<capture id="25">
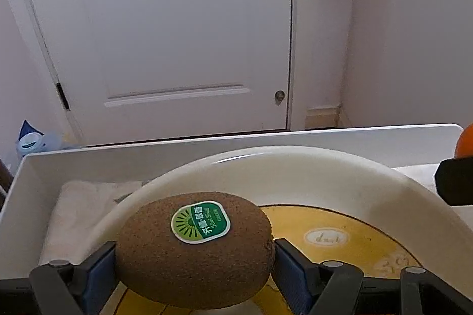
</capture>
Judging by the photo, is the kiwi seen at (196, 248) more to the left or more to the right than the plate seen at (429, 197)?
Left.
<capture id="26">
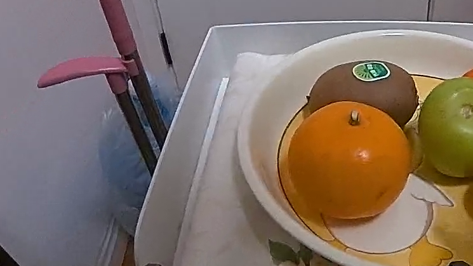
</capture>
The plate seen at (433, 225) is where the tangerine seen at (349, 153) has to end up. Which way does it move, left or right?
Right.
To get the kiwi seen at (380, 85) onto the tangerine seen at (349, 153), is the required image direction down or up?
Down.
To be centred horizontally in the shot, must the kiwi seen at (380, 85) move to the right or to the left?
Left.
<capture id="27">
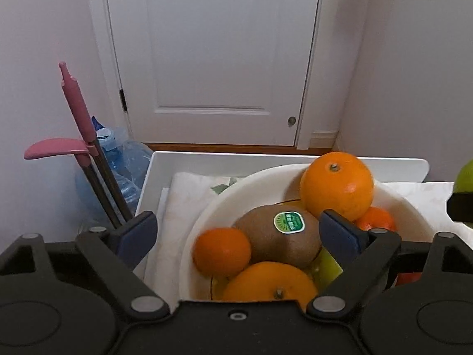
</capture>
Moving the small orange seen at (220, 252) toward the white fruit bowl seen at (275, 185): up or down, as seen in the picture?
Up.
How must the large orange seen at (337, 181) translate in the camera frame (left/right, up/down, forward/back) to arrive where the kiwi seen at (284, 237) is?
Left by 3.9 centimeters, then down by 3.6 centimeters, then back by 1.0 centimeters.
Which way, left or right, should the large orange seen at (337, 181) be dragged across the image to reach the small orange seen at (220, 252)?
Left.
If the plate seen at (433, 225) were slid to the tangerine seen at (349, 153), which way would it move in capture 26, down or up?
Up.
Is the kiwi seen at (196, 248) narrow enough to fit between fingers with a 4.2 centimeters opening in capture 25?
No.
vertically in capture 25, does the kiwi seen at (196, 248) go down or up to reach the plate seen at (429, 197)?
Up.
